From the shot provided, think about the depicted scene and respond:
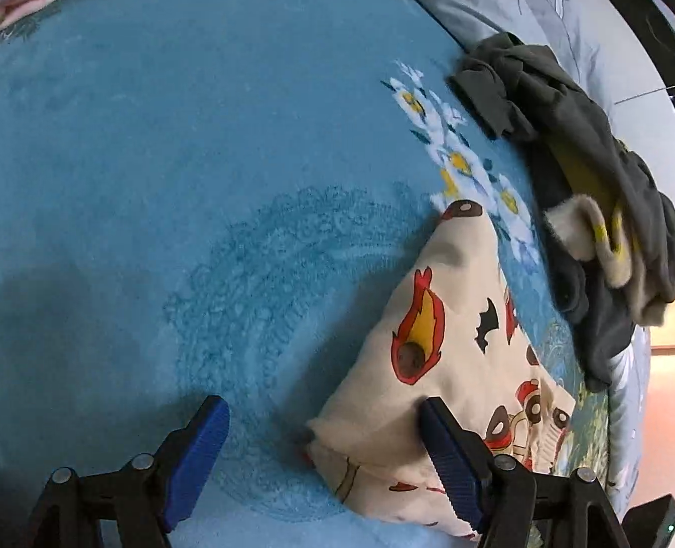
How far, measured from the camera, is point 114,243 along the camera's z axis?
0.106 m

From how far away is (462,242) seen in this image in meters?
0.161

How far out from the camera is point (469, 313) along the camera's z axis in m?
0.145

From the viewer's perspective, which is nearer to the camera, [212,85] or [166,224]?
[166,224]

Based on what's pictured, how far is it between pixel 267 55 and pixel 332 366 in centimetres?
19.9

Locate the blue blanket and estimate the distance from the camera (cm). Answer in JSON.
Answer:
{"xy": [116, 188], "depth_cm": 11.0}

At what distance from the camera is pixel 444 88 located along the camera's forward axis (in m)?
0.264

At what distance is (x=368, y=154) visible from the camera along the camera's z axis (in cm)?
18.7

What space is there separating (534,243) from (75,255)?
1.214 feet

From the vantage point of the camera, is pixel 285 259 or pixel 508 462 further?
pixel 285 259

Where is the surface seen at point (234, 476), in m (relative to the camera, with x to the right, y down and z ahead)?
(-0.045, 0.087, 0.107)

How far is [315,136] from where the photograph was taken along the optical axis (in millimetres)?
170

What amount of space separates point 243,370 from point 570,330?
0.386 meters

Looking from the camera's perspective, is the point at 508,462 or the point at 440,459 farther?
the point at 440,459

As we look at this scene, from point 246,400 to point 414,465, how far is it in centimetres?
7.6

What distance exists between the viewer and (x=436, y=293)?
14.0 centimetres

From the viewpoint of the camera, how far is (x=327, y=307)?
0.149m

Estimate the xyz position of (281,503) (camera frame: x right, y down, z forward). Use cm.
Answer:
(-2.5, 10.6, 11.3)
